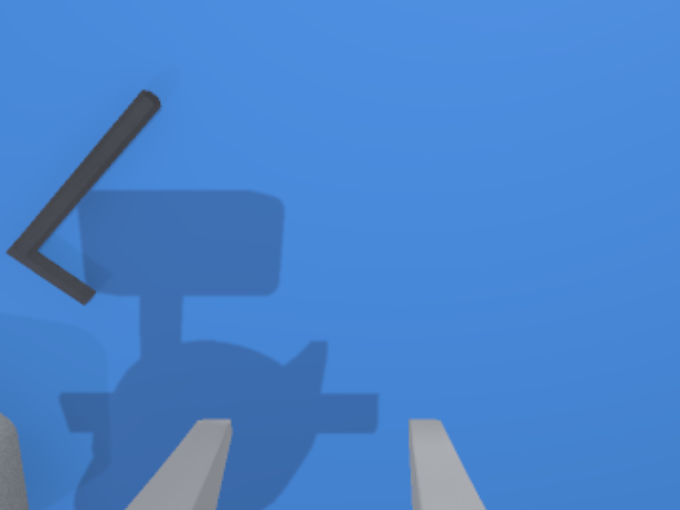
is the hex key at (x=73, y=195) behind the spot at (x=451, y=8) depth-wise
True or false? true
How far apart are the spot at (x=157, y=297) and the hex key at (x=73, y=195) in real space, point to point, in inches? About 1.9 inches, straight-line.
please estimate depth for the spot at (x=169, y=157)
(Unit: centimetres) Its depth is about 21.4 centimetres.
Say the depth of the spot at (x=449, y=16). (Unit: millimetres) Depth: 186 millimetres.
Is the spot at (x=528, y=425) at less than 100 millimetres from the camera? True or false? false
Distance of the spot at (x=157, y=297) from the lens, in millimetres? Maybe 243 millimetres.
